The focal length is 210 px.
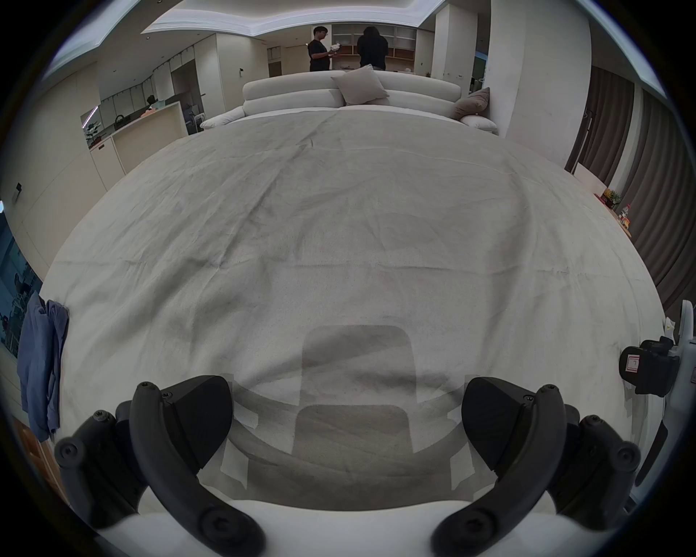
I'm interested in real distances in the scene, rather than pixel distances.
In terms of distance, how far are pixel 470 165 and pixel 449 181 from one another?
0.323 feet

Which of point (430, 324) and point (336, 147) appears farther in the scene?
point (336, 147)

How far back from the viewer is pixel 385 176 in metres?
0.183

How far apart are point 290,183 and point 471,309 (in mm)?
178

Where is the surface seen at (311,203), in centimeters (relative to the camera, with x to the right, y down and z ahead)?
(-2.9, -6.1, 15.6)

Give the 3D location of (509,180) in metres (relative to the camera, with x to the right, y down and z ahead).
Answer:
(0.234, -0.145, 0.216)

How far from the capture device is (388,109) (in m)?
1.336

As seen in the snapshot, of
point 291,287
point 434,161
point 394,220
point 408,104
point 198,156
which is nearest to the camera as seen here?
point 291,287

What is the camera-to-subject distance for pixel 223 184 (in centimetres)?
18.7

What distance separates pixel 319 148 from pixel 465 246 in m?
0.220

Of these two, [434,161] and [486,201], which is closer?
[486,201]

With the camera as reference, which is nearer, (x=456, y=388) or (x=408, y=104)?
(x=456, y=388)

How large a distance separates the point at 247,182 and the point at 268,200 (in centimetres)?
5.6

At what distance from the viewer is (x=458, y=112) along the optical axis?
1.251 meters

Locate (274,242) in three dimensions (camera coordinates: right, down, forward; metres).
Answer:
(-0.048, -0.024, 0.128)

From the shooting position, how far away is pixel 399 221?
0.143m

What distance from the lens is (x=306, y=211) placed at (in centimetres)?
14.8

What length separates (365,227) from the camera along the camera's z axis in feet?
0.454

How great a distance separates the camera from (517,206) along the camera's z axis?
0.543ft

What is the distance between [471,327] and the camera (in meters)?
0.093

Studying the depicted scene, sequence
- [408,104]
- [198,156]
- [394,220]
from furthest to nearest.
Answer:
[408,104], [198,156], [394,220]

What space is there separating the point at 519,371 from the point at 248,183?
26.4cm
